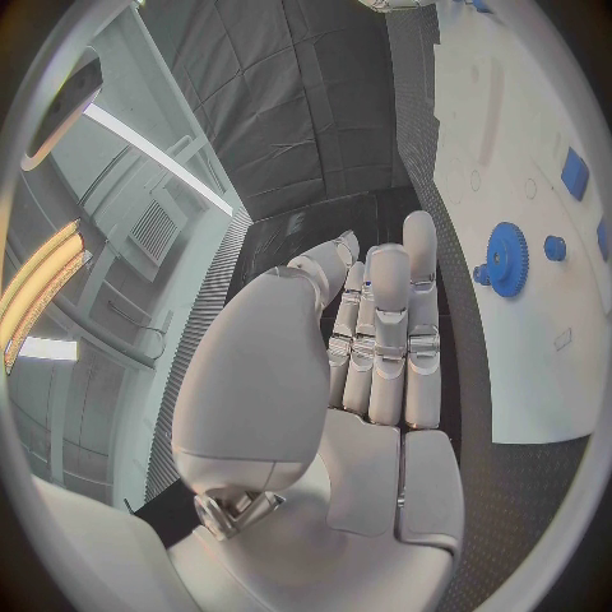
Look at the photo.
[request] What's the front-to-back distance from point column 454, row 324 to point column 446, row 321, relative to the camera? I need it in mm. Just the number.
[reply] 381
[request] Find how much deeper point column 194, row 207 is than point column 457, row 217 in this image. I need it in mm. Just the number.
[reply] 1570
[request] How far away does point column 249, row 213 sit from the point where this was shot? I need it in mm. Just the number.
[reply] 1268
[request] Okay, how far behind point column 341, row 204 does point column 158, row 288 sit? I need it in mm. Just the number.
[reply] 449
[request] What is the true 3D distance from point column 194, row 207 to point column 341, row 204? I need it in mm. Just the number.
[reply] 1876
